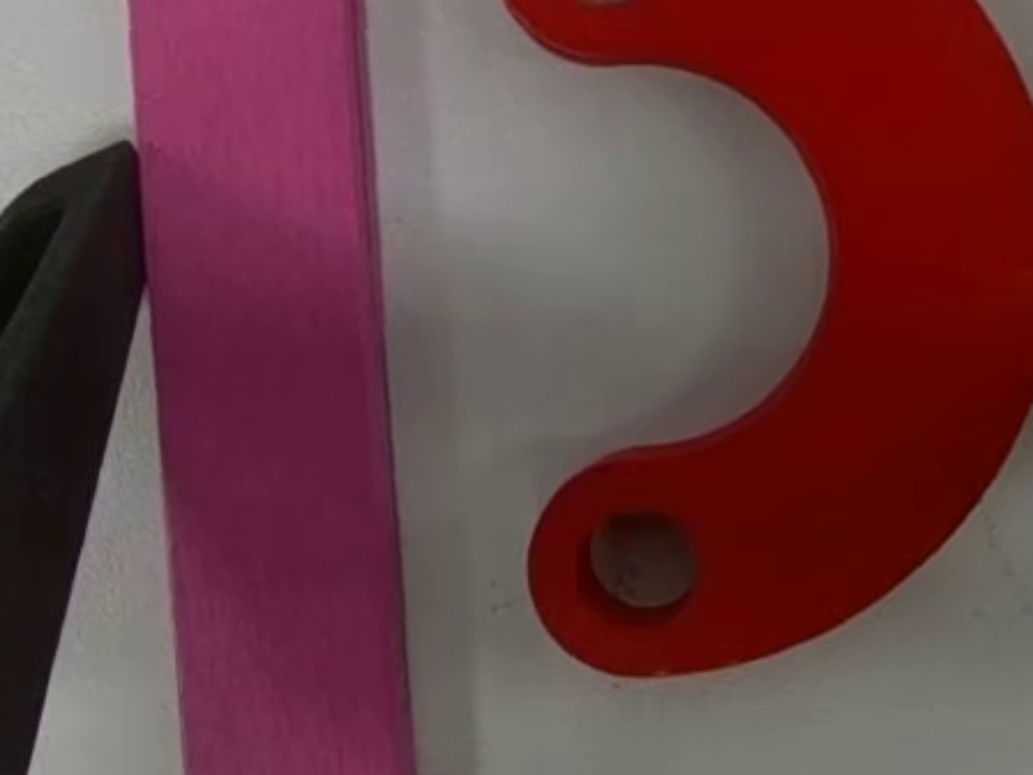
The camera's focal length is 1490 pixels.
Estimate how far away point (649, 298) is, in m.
0.130
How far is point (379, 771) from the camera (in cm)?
12.4
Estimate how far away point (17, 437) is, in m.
0.092
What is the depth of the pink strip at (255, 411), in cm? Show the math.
Real size: about 2.0 cm
Edges: (158, 419), (386, 402)
Size in pixels = sqrt((386 - 158)^2 + (419 - 402)^2) = 229 px
Depth = focal length * real size / size in pixels = 1490 * 2.0 / 229 = 13.0 cm
